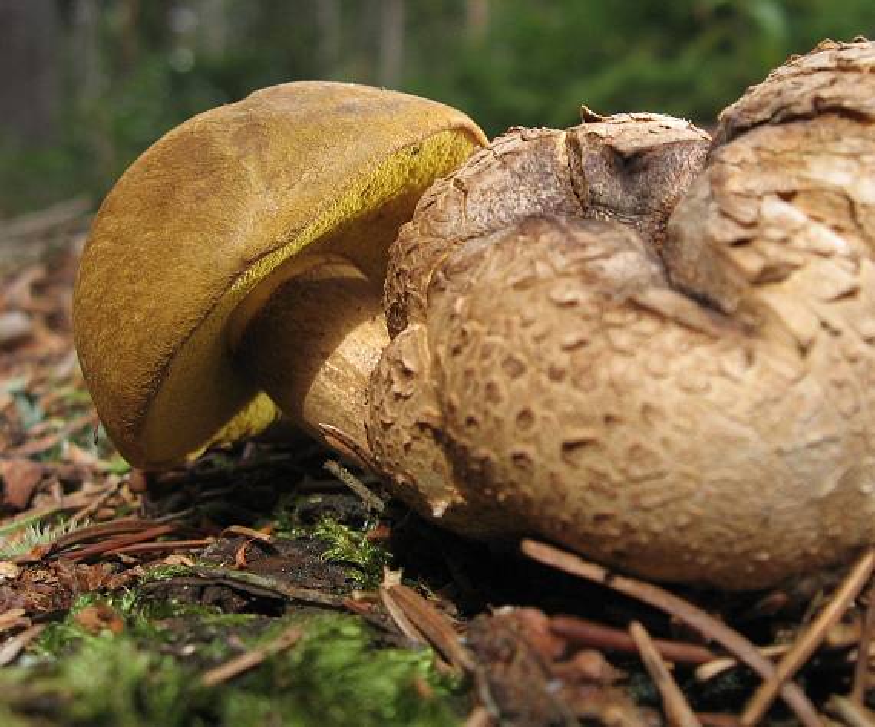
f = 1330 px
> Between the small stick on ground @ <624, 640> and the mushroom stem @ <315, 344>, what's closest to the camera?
The small stick on ground is closer.
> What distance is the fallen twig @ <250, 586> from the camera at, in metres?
About 0.091 metres.
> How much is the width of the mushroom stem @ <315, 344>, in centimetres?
Roughly 1.2 centimetres.
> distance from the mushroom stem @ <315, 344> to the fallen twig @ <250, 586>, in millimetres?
Roughly 23 millimetres in a straight line.
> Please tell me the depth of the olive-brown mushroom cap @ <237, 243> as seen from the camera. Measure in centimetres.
I'd estimate 9.2 centimetres.
